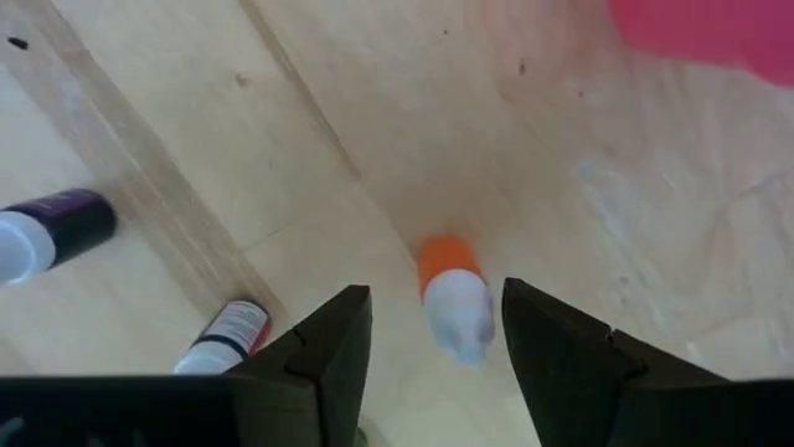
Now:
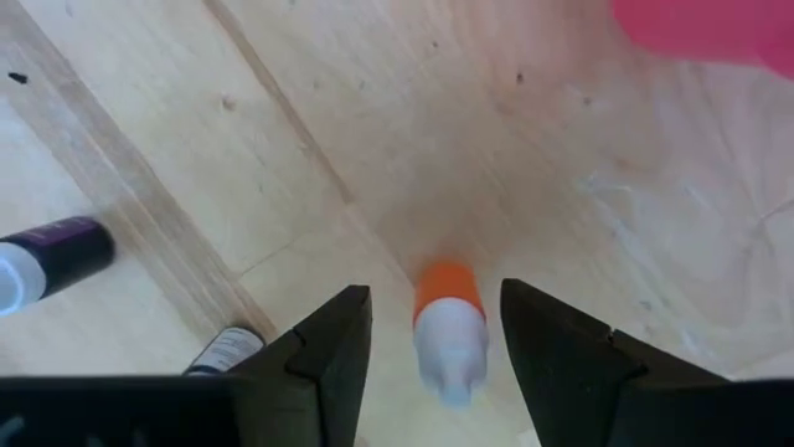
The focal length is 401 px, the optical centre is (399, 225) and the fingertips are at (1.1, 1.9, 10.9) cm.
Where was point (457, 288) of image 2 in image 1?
[460, 261]
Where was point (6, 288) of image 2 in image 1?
[19, 257]
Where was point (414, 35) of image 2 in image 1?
[427, 23]
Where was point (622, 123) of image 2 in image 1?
[611, 115]
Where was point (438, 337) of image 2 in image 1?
[447, 303]
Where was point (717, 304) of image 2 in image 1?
[684, 279]
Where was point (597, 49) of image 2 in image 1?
[593, 45]
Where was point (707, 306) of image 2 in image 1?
[676, 280]
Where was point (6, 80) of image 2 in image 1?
[6, 45]
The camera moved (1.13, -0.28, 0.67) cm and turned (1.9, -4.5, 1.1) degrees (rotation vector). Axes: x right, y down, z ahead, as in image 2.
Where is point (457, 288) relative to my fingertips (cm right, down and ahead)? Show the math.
Same point in image 1: (460, 261)
Lens distortion: small
Without the rotation = (460, 261) rotated by (-1.9, 4.5, -1.1) degrees = (494, 274)
Parallax in x = 494 - 457 = 37 px
Pixels from centre = 494 - 399 = 95 px
Depth = (focal length × move right - pixels from centre × move ahead) / parallax = (401 × 1.13 - 95 × 0.67) / 37 = (453.13 - 63.65) / 37 = 389.48 / 37 = 10.5 cm
Right of the camera = (x - centre x) × depth / focal length = (457 - 399) × 10.5 / 401 = 1.5 cm
Down from the camera = (y - centre y) × depth / focal length = (288 - 225) × 10.5 / 401 = 1.6 cm
From the fingertips = (right, down, depth) - fingertips = (1.5, 1.6, 10.5) - (1.1, 1.9, 10.9) = (0.4, -0.3, -0.4) cm
Between the fingers? yes
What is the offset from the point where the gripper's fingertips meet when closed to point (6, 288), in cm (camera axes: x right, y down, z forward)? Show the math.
Same point in image 1: (19, 257)
Lens distortion: small
Without the rotation = (19, 257) rotated by (-1.9, 4.5, -1.1) degrees = (74, 274)
Parallax in x = 74 - 6 = 68 px
Pixels from centre = 74 - 399 = -325 px
Depth = (focal length × move right - pixels from centre × move ahead) / parallax = (401 × 1.13 - (-325) × 0.67) / 68 = (453.13 - (-217.75)) / 68 = 670.88 / 68 = 9.9 cm
Right of the camera = (x - centre x) × depth / focal length = (6 - 399) × 9.9 / 401 = -9.7 cm
Down from the camera = (y - centre y) × depth / focal length = (288 - 225) × 9.9 / 401 = 1.6 cm
From the fingertips = (right, down, depth) - fingertips = (-9.7, 1.6, 9.9) - (1.1, 1.9, 10.9) = (-10.8, -0.3, -1.0) cm
Between the fingers? no
